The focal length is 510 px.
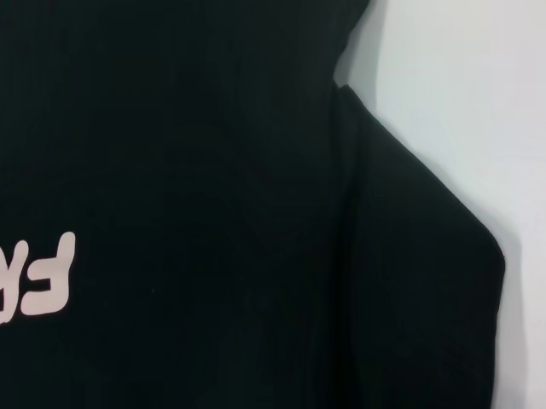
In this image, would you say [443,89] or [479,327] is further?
[443,89]

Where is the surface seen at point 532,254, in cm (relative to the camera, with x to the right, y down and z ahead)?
(9.8, 1.9, 20.1)

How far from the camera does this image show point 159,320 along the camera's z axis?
258mm

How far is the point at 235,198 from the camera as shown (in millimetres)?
264

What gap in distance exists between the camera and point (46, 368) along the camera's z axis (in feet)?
0.911

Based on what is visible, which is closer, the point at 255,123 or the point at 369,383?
the point at 369,383

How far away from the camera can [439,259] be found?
0.212m

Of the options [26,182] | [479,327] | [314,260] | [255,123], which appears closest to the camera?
[479,327]

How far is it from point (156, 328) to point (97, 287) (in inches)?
1.87

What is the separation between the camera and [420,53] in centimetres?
25.1

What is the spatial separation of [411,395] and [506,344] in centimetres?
4.0

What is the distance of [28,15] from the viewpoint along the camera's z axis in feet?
1.325

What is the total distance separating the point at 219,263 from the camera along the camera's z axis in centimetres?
25.5

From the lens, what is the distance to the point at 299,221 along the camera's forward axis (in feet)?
0.800

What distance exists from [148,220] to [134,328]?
58 mm

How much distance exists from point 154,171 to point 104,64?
101mm

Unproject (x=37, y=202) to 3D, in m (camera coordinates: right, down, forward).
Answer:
(-0.151, -0.002, 0.327)

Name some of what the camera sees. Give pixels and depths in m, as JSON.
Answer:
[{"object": "shirt", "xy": [212, 169], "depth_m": 0.276}]
